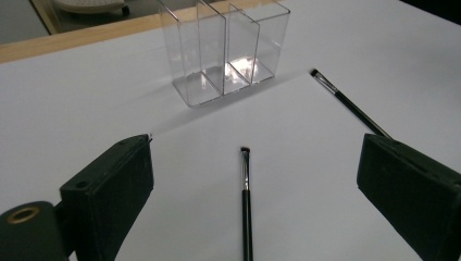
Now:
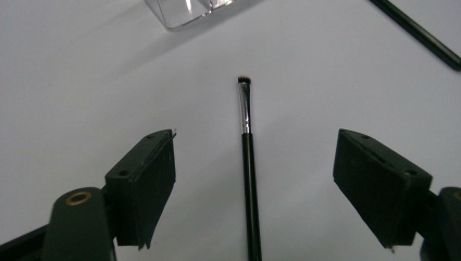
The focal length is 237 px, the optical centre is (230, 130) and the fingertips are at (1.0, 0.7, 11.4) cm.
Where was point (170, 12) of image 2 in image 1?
[191, 94]
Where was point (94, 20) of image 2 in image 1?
[131, 94]
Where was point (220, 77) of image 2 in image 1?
[226, 146]
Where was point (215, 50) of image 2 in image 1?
[224, 125]
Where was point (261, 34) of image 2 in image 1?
[259, 116]
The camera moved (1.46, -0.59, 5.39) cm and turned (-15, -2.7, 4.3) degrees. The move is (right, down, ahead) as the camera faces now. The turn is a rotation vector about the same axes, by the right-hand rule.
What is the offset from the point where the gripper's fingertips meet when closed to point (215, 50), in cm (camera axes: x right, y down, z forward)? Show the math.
Match in image 1: (224, 125)
Lens distortion: small
Corrected for the turn = (224, 125) rotated by (15, 2.7, -4.3) degrees = (232, 61)
Shift in x = 232 - 215 = 17 px
Pixels from centre = 232 - 230 = 2 px
Depth = (focal length · move right - pixels from centre · move ahead) / shift = (237 · 1.46 - 2 · 5.39) / 17 = (346.02 - 10.78) / 17 = 335.24 / 17 = 19.7 cm
Right of the camera = (x - centre x) · depth / focal length = (215 - 230) · 19.7 / 237 = -1.2 cm
Down from the camera = (y - centre y) · depth / focal length = (50 - 130) · 19.7 / 237 = -6.6 cm
Offset = (right, down, depth) - fingertips = (-1.2, -6.6, 19.7) - (1.0, 0.7, 11.4) = (-2.2, -7.3, 8.3) cm
Between the fingers? no
